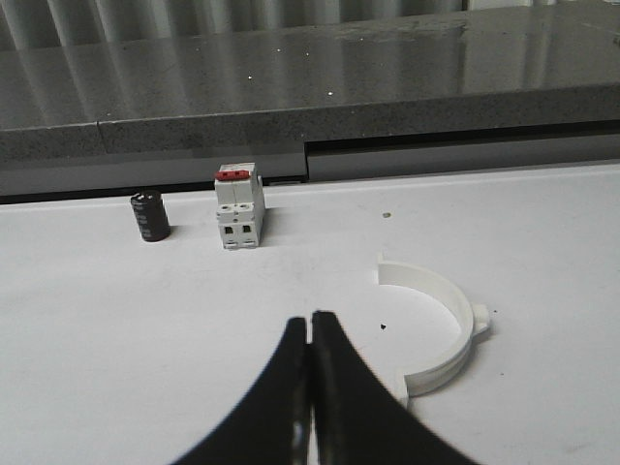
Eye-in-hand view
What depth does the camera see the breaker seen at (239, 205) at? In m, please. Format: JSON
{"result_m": 0.454}
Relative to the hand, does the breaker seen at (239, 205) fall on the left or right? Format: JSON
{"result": "left"}
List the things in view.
dark cylinder, white block-shaped device with red part, curved white piece, pale tabletop, grey ledge, dark gripper
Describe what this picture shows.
A pale tabletop holds a small dark cylinder, a white block-shaped device with a red part on top and a curved white piece, with a dark gripper in the foreground and a grey ledge behind.
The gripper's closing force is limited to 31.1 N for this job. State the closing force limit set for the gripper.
The closing force limit is 31.1 N.
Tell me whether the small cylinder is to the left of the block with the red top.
Yes, it is.
